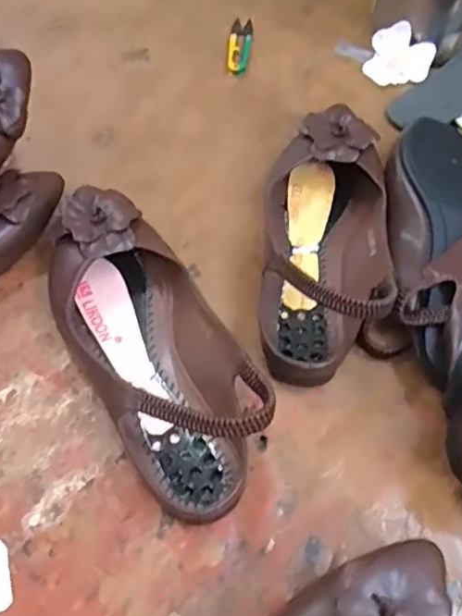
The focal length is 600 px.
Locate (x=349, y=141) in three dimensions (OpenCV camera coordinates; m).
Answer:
(0.097, -0.136, 0.492)

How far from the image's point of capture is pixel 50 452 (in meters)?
0.386

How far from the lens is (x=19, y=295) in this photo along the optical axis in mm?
458

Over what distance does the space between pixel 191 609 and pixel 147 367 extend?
0.521 feet

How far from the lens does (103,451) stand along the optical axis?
38.5 cm

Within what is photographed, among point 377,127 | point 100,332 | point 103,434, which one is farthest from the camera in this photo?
point 377,127

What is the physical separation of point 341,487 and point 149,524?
12.2 centimetres

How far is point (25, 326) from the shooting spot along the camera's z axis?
44.0 centimetres

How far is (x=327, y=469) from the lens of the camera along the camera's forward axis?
38.1 cm

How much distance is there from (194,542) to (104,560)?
54mm

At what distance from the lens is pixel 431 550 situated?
1.059 feet

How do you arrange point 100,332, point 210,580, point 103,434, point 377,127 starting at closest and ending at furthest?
point 210,580 < point 103,434 < point 100,332 < point 377,127

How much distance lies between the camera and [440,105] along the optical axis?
1.864 feet

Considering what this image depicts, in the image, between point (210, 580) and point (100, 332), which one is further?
point (100, 332)

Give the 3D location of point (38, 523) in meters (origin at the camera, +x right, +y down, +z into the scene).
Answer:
(-0.117, 0.132, 0.360)

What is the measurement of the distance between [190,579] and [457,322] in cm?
23.5

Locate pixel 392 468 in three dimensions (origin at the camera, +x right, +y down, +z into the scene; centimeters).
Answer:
(10.4, 10.4, 38.3)

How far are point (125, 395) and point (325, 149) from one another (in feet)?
0.865

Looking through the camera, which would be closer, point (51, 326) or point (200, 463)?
point (200, 463)

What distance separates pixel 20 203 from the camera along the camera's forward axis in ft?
1.472

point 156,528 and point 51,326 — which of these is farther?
point 51,326

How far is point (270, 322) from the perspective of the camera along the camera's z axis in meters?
0.425

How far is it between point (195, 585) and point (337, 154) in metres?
0.340
